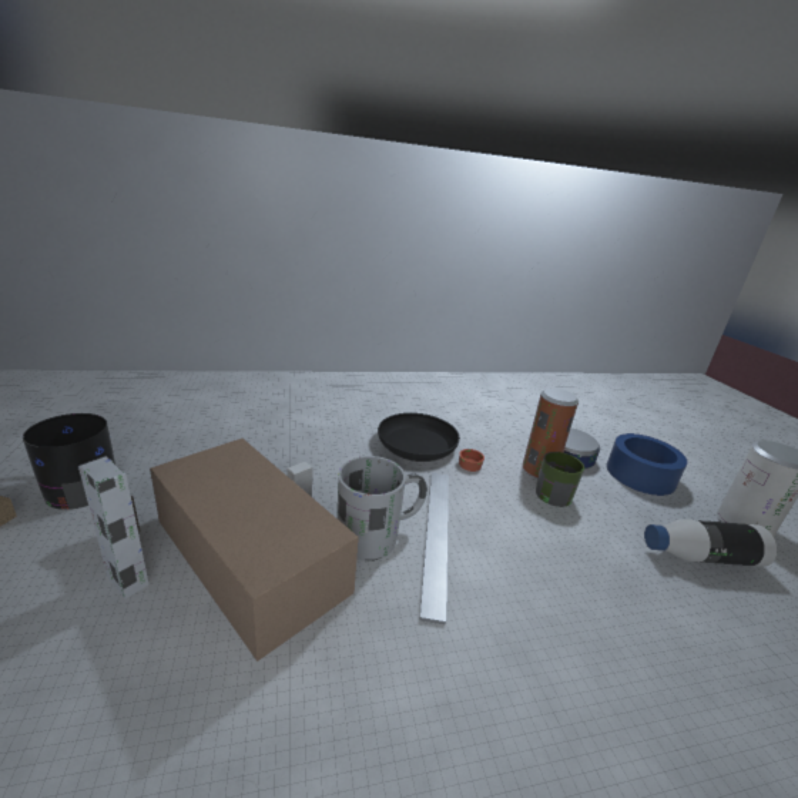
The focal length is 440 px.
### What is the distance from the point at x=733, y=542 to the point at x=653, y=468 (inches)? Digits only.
6

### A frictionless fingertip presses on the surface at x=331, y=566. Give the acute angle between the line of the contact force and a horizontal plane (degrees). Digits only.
0

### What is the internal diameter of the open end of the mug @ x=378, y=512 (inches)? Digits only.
3

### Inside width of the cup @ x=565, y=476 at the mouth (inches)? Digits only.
2

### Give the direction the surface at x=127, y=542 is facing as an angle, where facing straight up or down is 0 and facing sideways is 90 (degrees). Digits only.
90

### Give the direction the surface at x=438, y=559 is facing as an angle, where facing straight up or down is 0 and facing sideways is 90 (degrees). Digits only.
0

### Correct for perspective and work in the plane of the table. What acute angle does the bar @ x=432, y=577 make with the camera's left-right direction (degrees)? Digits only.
84

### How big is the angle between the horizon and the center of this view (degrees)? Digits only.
26

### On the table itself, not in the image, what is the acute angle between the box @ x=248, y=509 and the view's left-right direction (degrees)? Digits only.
45

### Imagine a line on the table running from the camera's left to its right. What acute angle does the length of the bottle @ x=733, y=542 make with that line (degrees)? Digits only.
0

